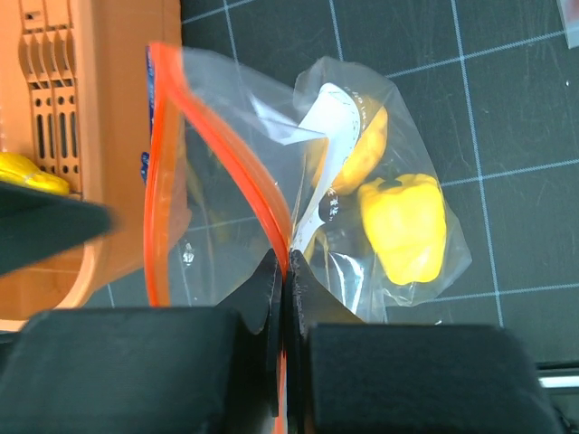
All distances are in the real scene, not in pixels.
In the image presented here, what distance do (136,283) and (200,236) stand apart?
11.2 cm

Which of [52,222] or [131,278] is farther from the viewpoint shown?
[131,278]

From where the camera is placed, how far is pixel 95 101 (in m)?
0.219

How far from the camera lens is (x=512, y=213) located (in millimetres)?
311

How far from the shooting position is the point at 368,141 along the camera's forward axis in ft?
0.966

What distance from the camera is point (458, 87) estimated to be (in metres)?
0.310

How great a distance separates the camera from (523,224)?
0.310m

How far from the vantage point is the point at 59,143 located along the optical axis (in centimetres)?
39.3

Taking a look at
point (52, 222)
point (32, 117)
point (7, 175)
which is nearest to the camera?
point (52, 222)

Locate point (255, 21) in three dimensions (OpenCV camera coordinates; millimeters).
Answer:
(-35, -192, 345)

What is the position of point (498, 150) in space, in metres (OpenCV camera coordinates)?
(0.182, -0.058, 0.308)

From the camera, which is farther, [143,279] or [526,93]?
[143,279]

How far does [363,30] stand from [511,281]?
0.266m

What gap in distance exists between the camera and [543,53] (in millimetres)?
293

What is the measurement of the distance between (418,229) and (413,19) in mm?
190

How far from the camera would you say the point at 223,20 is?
13.86 inches

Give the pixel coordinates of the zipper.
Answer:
[215, 134]

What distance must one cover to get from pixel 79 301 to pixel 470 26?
14.70 inches
